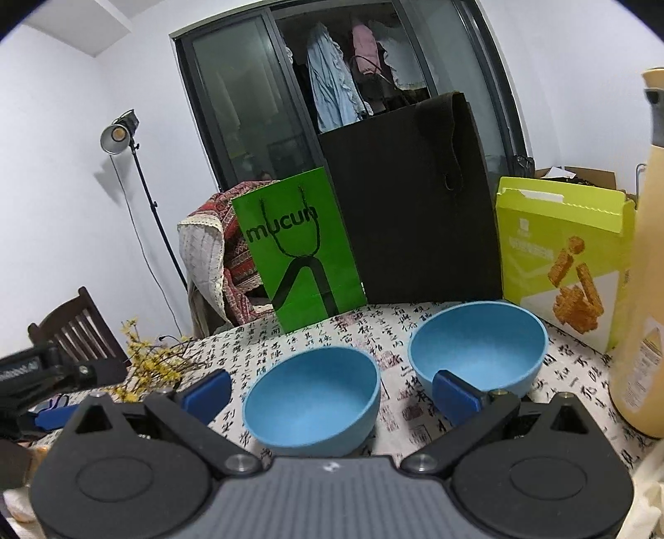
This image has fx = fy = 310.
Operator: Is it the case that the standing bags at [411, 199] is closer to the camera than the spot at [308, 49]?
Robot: yes
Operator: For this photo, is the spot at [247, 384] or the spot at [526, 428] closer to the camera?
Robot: spot at [526, 428]
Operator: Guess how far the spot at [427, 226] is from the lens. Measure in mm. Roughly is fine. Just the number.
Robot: 471
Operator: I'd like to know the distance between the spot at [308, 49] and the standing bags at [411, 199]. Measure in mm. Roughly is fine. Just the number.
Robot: 2588
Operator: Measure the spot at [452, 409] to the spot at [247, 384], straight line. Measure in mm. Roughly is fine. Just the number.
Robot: 432
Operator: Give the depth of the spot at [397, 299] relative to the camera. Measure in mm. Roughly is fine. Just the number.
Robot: 569
